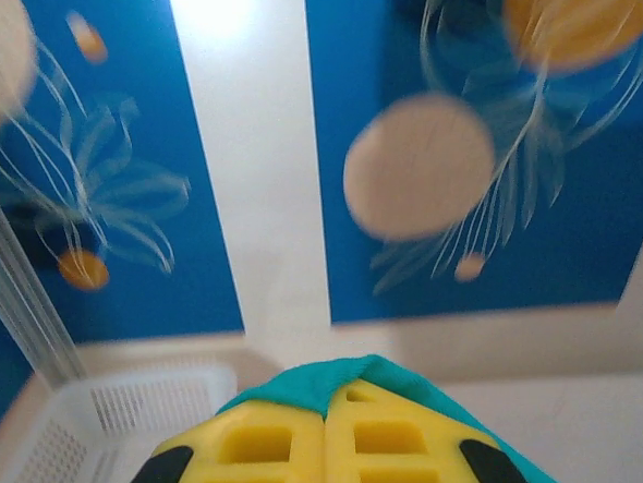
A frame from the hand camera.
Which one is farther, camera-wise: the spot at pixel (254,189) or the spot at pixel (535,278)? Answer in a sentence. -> Of the spot at pixel (254,189) and the spot at pixel (535,278), the camera is farther from the spot at pixel (535,278).
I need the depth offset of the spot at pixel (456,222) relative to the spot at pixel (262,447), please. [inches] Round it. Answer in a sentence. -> Relative to the spot at pixel (262,447), the spot at pixel (456,222) is further back by 18 in.
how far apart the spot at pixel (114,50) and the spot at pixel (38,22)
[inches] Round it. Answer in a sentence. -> The spot at pixel (114,50) and the spot at pixel (38,22) sit about 3 in from each other.
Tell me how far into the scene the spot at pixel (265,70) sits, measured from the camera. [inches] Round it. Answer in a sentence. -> The spot at pixel (265,70) is at a depth of 17 in.
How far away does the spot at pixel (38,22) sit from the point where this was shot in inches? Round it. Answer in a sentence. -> The spot at pixel (38,22) appears at a camera distance of 15 in.
